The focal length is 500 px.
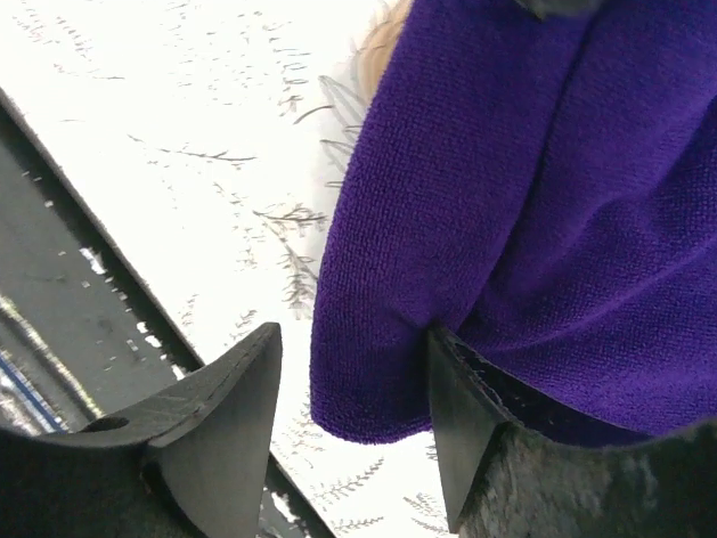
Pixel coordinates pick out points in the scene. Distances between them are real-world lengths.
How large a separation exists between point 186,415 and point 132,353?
0.367ft

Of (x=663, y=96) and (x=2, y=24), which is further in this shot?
(x=2, y=24)

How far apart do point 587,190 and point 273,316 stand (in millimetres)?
102

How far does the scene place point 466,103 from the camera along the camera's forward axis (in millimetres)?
120

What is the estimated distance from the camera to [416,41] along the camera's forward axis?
118 mm

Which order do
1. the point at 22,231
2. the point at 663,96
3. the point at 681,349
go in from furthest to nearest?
the point at 22,231
the point at 681,349
the point at 663,96

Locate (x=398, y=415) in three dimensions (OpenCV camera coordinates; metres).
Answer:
(0.012, 0.044, 0.147)

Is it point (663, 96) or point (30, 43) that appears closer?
point (663, 96)

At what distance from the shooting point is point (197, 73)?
5.60 inches

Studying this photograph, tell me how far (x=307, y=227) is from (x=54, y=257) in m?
0.09

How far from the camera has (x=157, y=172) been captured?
0.15 m

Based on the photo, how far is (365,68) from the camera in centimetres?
13.7

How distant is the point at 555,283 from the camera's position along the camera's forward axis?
13.8 centimetres

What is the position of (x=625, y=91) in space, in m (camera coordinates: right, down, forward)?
(0.064, -0.043, 0.119)

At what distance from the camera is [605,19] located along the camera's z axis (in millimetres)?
119

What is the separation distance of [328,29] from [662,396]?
144mm

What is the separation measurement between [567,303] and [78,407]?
7.08 inches

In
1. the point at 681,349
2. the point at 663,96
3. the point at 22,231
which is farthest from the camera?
the point at 22,231

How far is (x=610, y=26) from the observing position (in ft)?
0.39

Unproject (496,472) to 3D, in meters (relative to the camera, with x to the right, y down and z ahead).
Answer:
(0.020, 0.030, 0.072)

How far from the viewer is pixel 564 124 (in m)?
0.13

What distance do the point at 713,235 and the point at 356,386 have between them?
4.05 inches

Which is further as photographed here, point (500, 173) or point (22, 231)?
point (22, 231)
